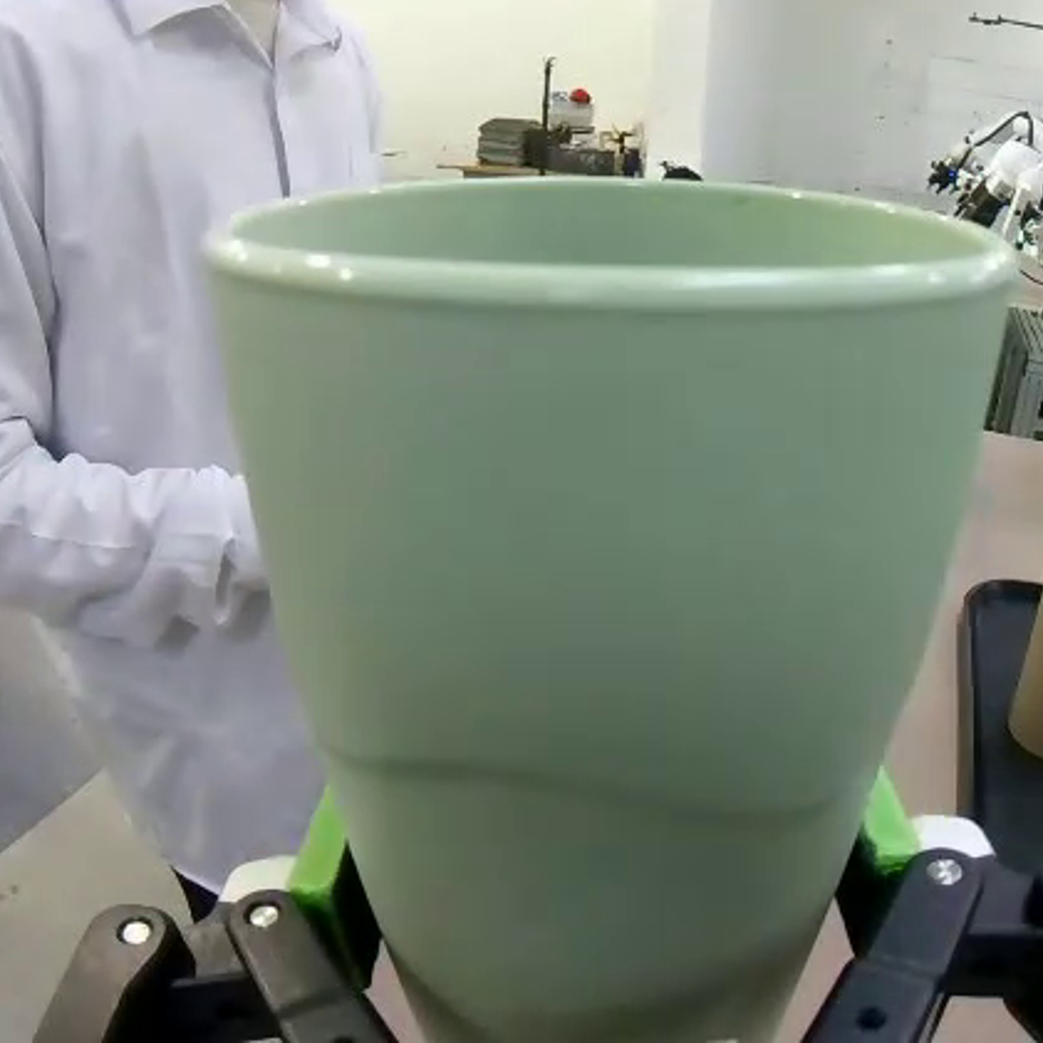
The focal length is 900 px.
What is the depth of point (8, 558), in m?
0.44
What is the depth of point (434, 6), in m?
4.42
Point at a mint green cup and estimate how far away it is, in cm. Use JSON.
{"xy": [613, 454], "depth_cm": 5.7}
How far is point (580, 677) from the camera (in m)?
0.07
